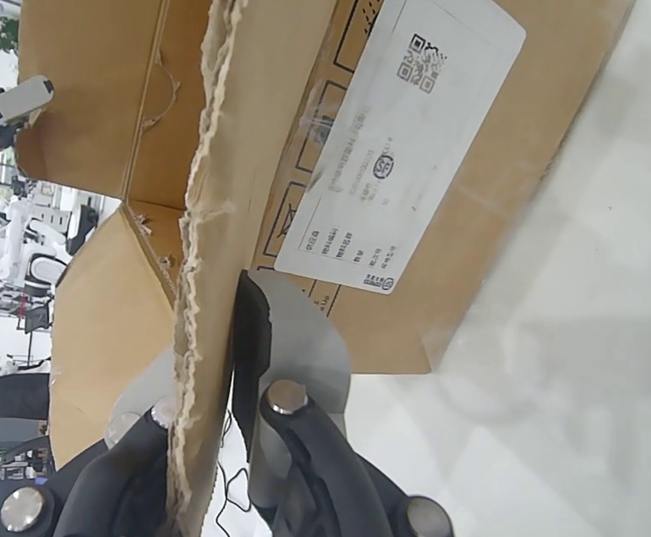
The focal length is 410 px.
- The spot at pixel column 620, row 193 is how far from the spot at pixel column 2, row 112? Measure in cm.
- 44.3 cm
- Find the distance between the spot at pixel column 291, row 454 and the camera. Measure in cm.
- 7.7 cm
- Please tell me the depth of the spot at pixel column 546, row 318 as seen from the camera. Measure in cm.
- 23.0 cm
